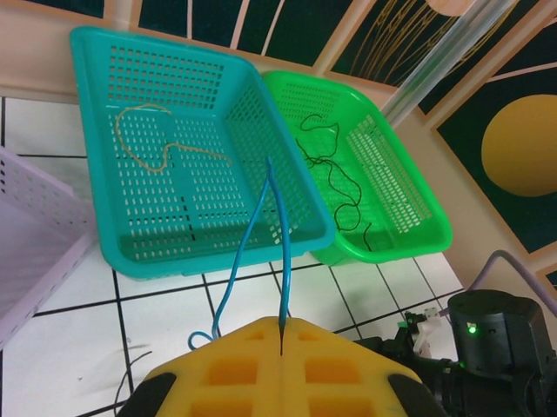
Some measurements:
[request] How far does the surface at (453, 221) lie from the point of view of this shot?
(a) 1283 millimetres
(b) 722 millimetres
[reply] b
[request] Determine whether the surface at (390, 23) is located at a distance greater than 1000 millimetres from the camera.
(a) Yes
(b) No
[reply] b
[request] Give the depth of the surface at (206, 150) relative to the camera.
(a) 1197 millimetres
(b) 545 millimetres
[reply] b
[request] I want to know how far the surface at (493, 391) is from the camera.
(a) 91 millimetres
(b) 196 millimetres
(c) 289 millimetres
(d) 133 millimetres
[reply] c
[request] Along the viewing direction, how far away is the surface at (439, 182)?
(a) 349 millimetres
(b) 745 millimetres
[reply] b
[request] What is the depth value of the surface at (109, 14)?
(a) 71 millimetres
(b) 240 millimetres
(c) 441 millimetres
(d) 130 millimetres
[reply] c
